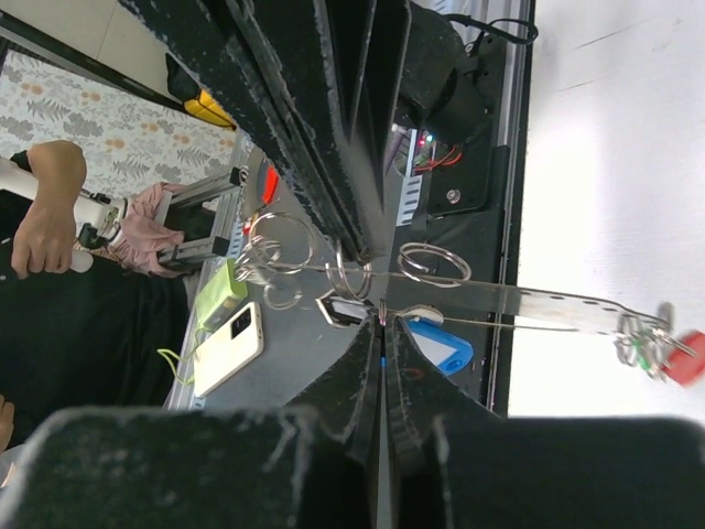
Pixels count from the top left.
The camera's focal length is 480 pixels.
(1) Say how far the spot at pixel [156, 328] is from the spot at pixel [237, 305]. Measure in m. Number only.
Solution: 0.367
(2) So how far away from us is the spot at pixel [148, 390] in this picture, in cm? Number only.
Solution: 93.6
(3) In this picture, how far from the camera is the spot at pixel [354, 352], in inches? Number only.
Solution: 4.3
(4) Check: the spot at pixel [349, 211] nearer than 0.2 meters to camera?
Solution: yes
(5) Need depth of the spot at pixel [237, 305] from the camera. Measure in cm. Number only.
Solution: 70.9
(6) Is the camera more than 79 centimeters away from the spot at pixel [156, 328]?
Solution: yes
